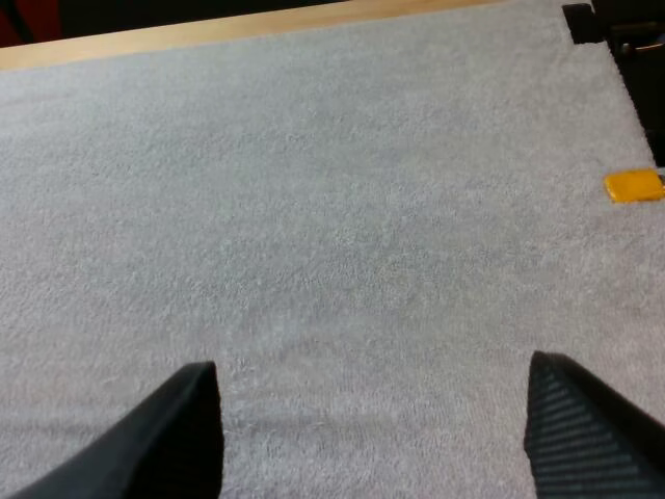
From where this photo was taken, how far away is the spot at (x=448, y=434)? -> 31.7cm
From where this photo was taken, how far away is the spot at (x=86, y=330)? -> 40.8cm
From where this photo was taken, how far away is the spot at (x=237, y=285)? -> 41.3cm
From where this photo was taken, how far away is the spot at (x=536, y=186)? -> 42.7cm
